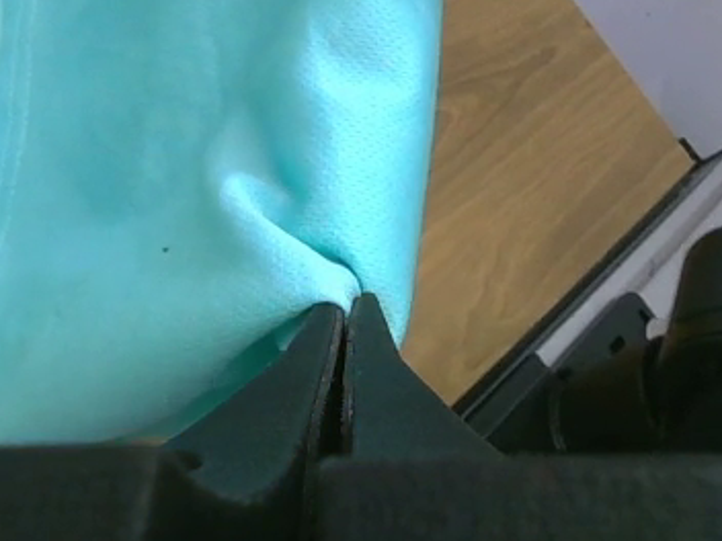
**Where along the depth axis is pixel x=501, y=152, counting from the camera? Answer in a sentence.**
From the viewpoint of this photo, pixel x=501, y=152 is 0.451 m away.

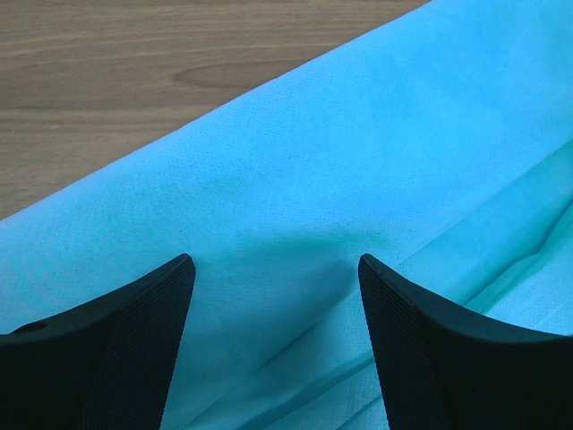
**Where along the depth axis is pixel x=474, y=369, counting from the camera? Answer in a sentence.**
From the viewpoint of this photo, pixel x=474, y=369 is 0.057 m away.

